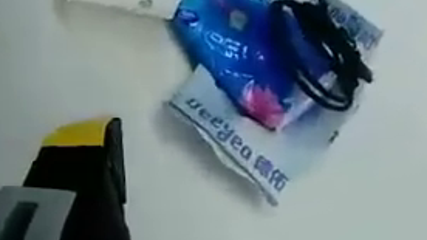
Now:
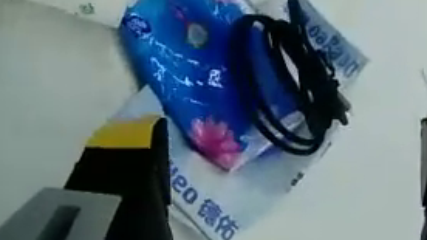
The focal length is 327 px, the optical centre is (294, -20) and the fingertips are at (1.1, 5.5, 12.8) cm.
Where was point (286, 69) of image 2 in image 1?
[317, 39]
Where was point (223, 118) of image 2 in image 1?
[268, 86]
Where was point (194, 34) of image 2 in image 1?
[235, 19]
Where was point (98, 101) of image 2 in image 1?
[159, 82]
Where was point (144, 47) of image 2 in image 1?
[195, 33]
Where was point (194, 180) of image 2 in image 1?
[248, 139]
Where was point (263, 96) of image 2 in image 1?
[301, 62]
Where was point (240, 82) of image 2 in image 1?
[279, 55]
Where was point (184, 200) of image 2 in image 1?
[242, 156]
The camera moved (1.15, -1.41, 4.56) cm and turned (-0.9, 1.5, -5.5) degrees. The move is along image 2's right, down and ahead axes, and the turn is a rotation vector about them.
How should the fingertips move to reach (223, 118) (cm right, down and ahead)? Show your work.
Match in image 1: (268, 86)
Lens distortion: too large to triangulate
Depth ≈ 18.7 cm
Right of the camera ≈ -4.4 cm
Down from the camera ≈ 8.6 cm
From the fingertips = (right, down, depth) − fingertips = (-4.4, 8.6, 18.7) − (1.1, 5.5, 12.8) = (-5.5, 3.1, 5.9) cm
Between the fingers? no
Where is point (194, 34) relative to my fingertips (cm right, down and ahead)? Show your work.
Match in image 1: (235, 19)
Lens distortion: too large to triangulate
Depth ≈ 21.2 cm
Right of the camera ≈ -6.8 cm
Down from the camera ≈ 3.7 cm
From the fingertips = (right, down, depth) − fingertips = (-6.8, 3.7, 21.2) − (1.1, 5.5, 12.8) = (-7.9, -1.8, 8.4) cm
Between the fingers? no
